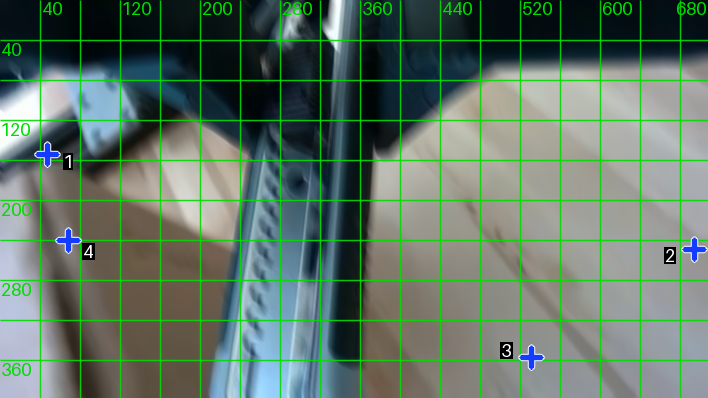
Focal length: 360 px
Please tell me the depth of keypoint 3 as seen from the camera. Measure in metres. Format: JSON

{"value_m": 0.202}

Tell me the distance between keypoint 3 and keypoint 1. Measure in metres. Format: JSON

{"value_m": 0.440}

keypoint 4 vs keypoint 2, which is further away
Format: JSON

{"value": "keypoint 2"}

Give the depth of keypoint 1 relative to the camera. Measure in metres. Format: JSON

{"value_m": 0.340}

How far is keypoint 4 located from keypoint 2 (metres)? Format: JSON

{"value_m": 0.298}

